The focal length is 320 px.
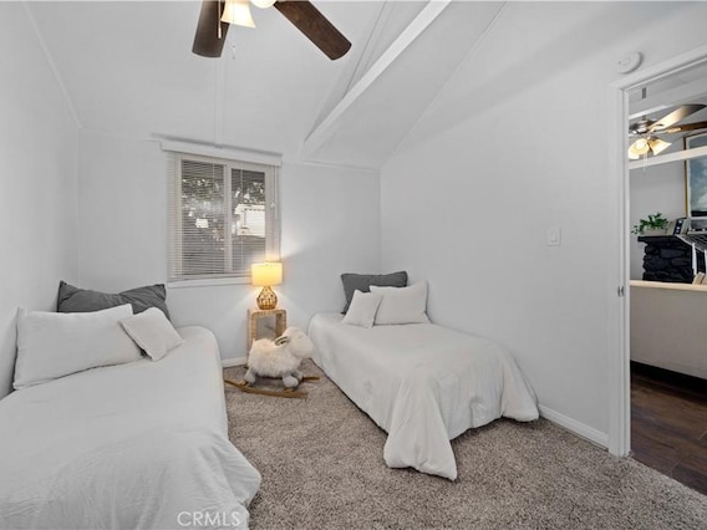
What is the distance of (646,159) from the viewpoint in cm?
348

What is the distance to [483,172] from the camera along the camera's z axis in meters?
2.55

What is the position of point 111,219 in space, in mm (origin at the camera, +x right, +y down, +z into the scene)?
(-2115, -396, 2767)

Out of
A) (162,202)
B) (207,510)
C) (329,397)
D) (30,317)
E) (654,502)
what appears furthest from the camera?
(162,202)

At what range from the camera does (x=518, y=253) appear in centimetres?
229

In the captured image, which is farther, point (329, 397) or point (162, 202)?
point (162, 202)

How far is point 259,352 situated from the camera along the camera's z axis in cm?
252

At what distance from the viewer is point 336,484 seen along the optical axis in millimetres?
1549

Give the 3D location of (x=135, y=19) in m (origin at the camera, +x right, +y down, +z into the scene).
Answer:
(-1.43, -1.61, 2.07)

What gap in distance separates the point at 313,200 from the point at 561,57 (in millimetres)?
2476

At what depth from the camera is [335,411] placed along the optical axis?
227 cm

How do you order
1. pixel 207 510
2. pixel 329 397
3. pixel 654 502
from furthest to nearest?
1. pixel 329 397
2. pixel 654 502
3. pixel 207 510

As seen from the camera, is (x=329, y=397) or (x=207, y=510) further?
(x=329, y=397)

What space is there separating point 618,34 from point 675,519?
7.78 ft

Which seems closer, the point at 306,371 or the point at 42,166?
the point at 42,166

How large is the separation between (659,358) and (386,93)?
3.38 metres

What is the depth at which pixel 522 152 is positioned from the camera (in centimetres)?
225

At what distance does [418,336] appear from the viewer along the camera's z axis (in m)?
2.50

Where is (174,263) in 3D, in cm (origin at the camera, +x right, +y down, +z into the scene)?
(-170, -2, 301)

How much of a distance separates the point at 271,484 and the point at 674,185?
5.72m

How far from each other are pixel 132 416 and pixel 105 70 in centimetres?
250

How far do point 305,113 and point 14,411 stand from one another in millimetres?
2853

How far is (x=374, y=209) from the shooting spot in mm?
3994
